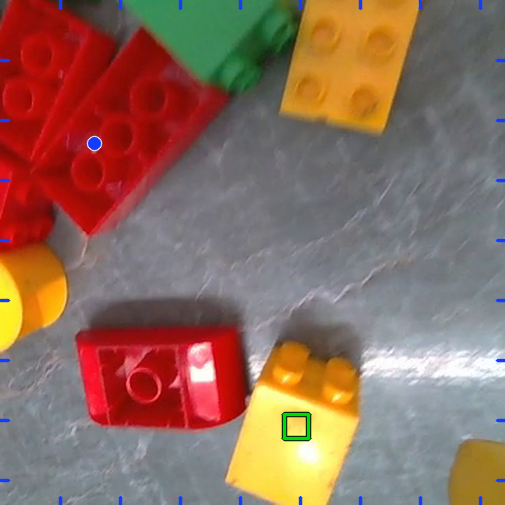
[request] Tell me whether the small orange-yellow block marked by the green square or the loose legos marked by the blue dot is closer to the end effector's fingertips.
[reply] The small orange-yellow block.
